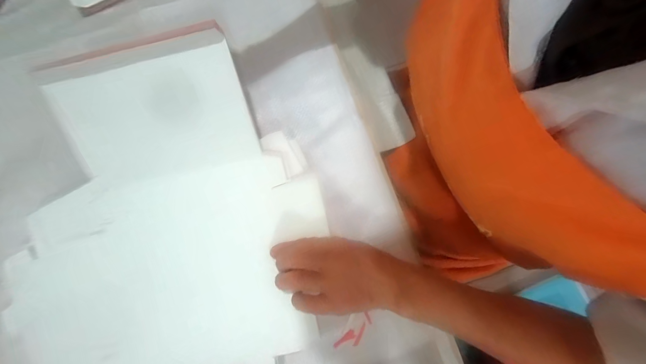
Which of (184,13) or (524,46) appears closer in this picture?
(524,46)

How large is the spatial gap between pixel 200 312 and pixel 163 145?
188 millimetres

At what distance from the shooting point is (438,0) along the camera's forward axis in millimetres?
209

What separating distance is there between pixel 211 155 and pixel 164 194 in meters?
0.070

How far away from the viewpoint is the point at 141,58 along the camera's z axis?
293mm

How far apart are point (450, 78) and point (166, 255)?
333mm

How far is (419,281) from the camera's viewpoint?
27.9cm

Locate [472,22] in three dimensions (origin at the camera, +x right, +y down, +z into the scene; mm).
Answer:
(90, -96, 178)

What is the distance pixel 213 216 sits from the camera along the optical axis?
34.4 cm

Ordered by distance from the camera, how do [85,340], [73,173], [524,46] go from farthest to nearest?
[73,173], [85,340], [524,46]

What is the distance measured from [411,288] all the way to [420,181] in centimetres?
15.7

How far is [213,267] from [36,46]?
40.6cm

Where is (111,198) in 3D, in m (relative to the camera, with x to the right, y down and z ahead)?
(-0.242, 0.018, 0.338)

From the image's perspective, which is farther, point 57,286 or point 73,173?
point 73,173

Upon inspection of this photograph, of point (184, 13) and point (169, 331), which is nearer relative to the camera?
point (169, 331)

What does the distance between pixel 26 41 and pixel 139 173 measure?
11.25 inches

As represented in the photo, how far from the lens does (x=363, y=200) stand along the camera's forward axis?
36.2cm

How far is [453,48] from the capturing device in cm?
20.4

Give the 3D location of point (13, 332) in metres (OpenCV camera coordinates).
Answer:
(-0.332, 0.161, 0.317)

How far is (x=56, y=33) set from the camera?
16.51 inches

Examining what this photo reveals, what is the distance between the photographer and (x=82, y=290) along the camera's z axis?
1.051 ft

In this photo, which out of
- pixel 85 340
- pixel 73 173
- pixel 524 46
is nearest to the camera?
pixel 524 46

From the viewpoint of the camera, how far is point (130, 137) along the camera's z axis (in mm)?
330
